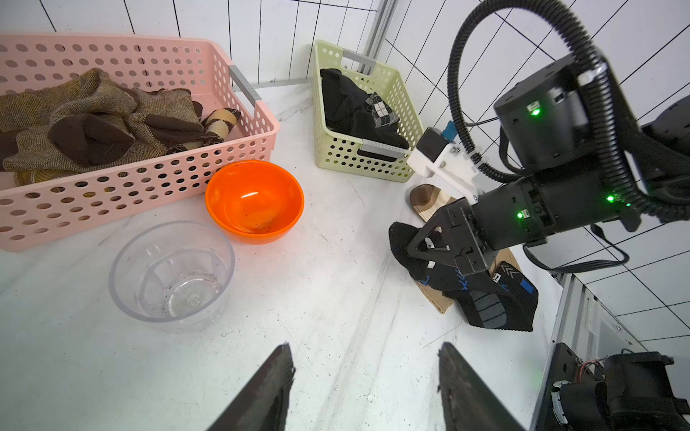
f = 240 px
Measure the sideways offset of the striped brown sock at column 425, row 201 from the jaws. Answer: Right: 13.5cm
In the approach direction, what's the distance between the fingertips and the striped brown sock at column 425, row 201? Answer: Roughly 37.4cm
